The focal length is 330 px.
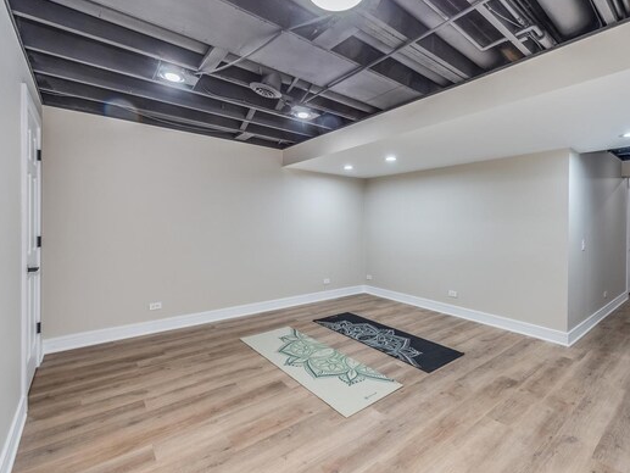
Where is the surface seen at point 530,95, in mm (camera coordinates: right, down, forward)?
(1578, -1028, 2242)

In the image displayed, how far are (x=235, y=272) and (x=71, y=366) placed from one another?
215 centimetres

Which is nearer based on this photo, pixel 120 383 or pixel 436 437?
pixel 436 437

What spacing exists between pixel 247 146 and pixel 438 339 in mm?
3823

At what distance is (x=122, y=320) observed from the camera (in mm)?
4191

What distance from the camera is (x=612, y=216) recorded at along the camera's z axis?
4.98 meters

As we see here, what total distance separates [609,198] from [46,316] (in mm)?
7827

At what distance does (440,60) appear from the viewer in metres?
2.35

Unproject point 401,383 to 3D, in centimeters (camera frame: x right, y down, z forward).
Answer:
(80, 133, 296)

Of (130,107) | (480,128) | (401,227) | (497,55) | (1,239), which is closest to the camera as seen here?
(1,239)

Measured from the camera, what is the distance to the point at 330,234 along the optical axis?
615 cm

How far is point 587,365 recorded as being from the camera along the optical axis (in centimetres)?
322

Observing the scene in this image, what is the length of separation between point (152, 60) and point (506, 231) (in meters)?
4.49

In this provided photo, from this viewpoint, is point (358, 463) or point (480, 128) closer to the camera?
point (358, 463)

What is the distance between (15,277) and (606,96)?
425cm

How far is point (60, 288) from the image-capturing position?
12.6 ft

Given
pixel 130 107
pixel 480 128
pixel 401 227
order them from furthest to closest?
pixel 401 227, pixel 130 107, pixel 480 128

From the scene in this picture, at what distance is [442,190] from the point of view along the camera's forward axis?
5109mm

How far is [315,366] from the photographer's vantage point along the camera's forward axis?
333 cm

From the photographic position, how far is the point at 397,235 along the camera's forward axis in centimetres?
593

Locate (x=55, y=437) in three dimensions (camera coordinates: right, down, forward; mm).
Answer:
(-1737, 1348, 2372)

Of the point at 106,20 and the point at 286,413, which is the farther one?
the point at 286,413

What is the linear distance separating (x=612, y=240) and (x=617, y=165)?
131cm
